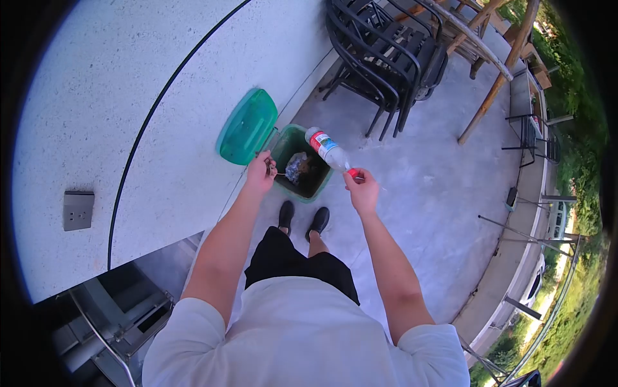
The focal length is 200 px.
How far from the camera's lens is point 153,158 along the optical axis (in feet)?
1.26

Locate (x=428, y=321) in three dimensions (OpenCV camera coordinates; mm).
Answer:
(234, 266, 288)

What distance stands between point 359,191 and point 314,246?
796 mm

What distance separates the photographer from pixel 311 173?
1295mm

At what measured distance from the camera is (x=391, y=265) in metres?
0.41

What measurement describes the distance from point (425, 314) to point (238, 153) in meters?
0.90

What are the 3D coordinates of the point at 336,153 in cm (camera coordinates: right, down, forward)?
(6.8, -11.8, 60.8)

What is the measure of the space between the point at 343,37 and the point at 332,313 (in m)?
0.98

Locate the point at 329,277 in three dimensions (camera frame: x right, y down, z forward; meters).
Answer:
(0.053, 0.303, 0.656)

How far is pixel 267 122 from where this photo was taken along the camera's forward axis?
36.42 inches

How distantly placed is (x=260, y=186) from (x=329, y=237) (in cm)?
105.1

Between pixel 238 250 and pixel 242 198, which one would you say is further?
pixel 242 198

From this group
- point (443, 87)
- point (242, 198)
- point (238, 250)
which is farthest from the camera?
point (443, 87)

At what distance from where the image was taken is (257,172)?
0.51 meters

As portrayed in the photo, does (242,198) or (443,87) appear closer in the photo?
(242,198)

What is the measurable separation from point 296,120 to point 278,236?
3.140ft

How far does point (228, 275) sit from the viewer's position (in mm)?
324

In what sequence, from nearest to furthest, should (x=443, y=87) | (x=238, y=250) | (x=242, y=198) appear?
(x=238, y=250)
(x=242, y=198)
(x=443, y=87)

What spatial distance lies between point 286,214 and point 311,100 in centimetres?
90.1

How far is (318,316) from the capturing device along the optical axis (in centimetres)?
31.1

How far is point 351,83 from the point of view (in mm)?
1026

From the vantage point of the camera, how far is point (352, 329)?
281mm
